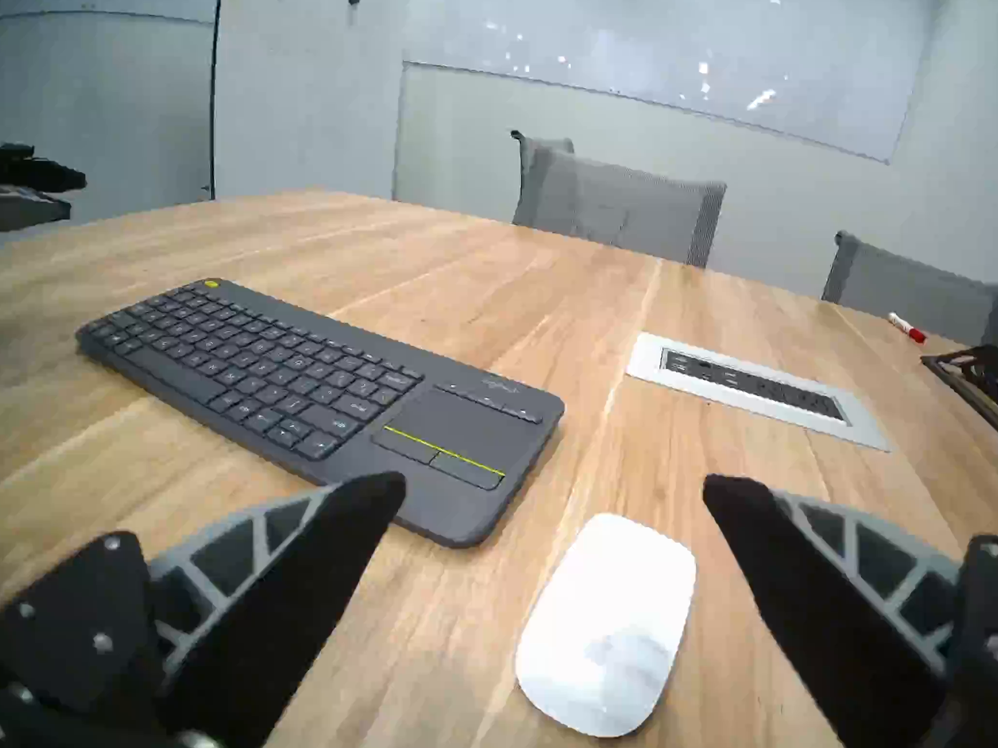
The breadth of the glossy white mouse is about 5.8 cm.
In this photo, of the dark grey keyboard and the glossy white mouse, the one closer to the camera is the glossy white mouse.
